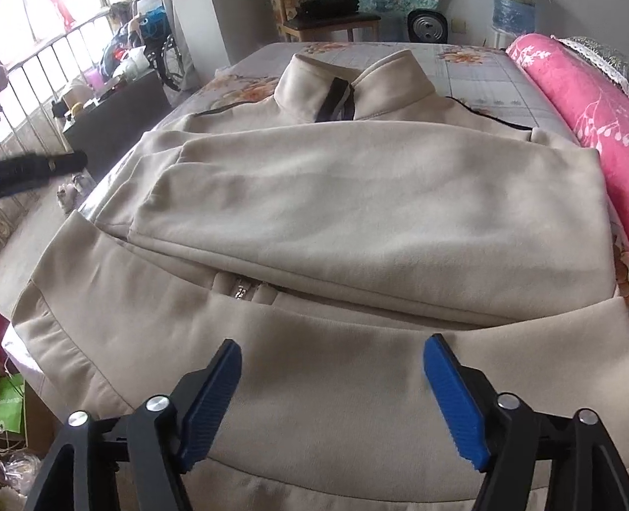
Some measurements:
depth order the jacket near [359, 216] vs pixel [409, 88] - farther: pixel [409, 88]
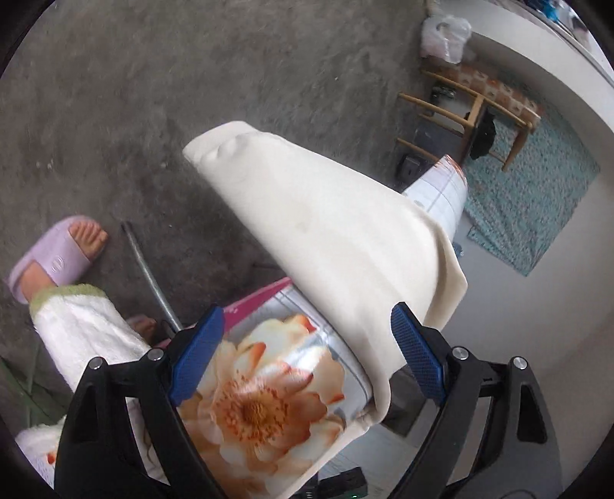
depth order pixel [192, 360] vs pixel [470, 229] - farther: pixel [470, 229]
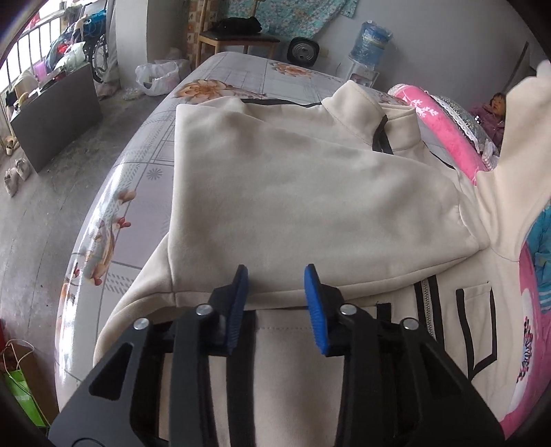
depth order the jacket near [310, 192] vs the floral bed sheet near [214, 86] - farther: the floral bed sheet
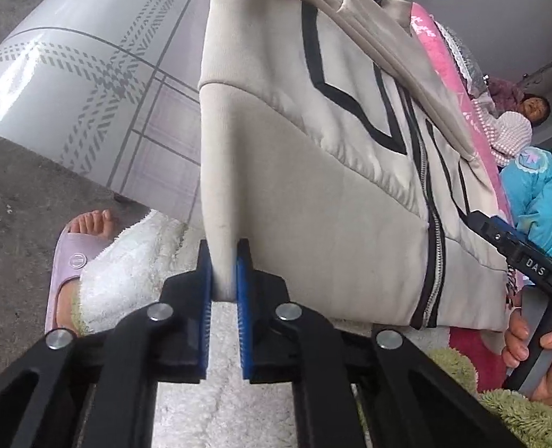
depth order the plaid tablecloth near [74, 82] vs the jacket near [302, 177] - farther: the jacket
